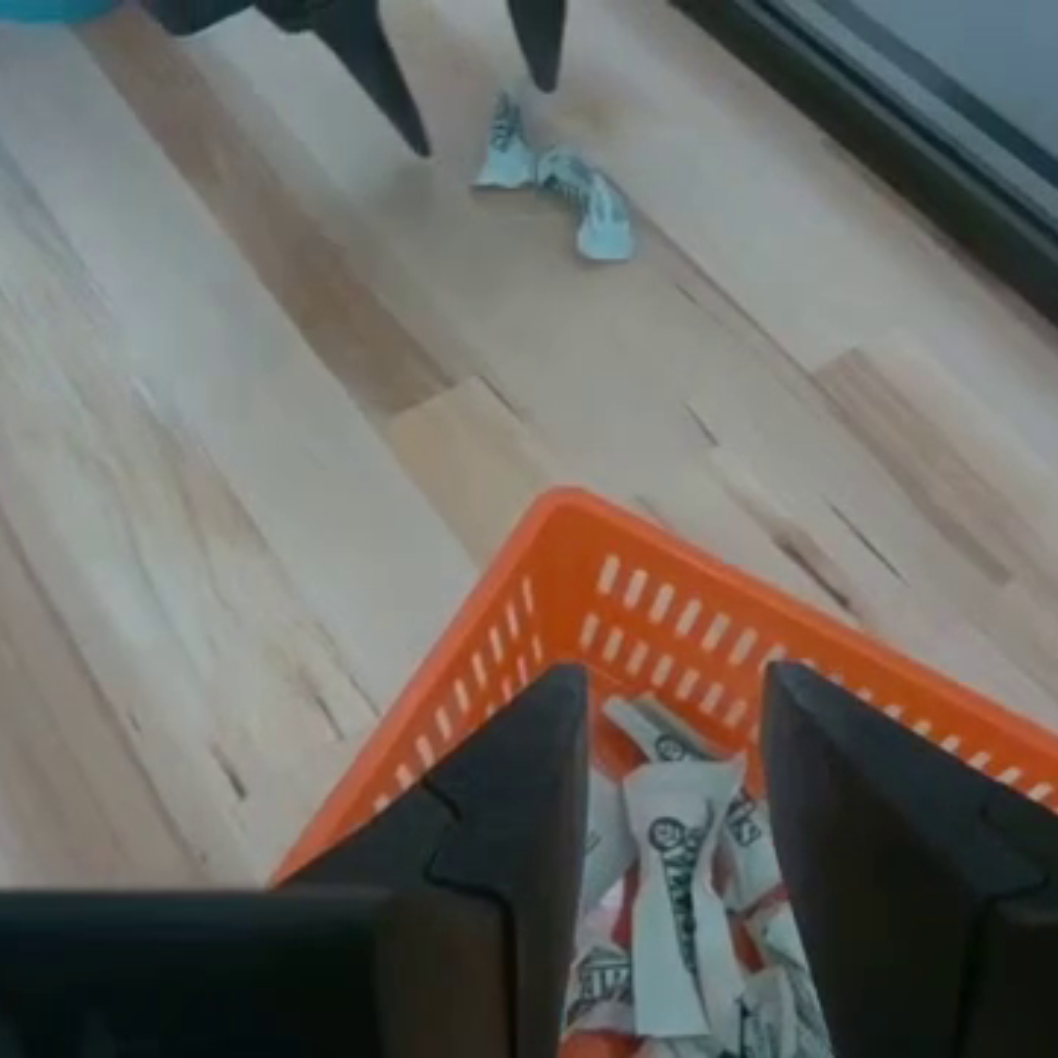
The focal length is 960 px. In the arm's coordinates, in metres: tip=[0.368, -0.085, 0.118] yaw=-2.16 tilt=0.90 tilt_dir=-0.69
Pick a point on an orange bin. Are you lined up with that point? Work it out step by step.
Orange bin: at (521, 615)
Going straight down, the gripper lands at: (563, 904)
Offset right in the picture ≈ -0.014 m
Offset up in the picture ≈ 0.055 m
Picture right, in the arm's axes = (cos(yaw), sin(yaw)) = (cos(-2.16), sin(-2.16)) = (-0.556, -0.831)
Picture up, in the arm's axes = (-sin(yaw), cos(yaw)) = (0.831, -0.556)
Move = offset right × picture right + offset up × picture up = -0.014 × (-0.556, -0.831) + 0.055 × (0.831, -0.556) = (0.053, -0.019) m
Goal = tip + move = (0.368, -0.085) + (0.053, -0.019) = (0.421, -0.104) m
Distance to move = √(0.053² + (-0.019)²) = 0.056 m
Lined up (within 0.02 m)? 0.056 ≥ 0.02, so no
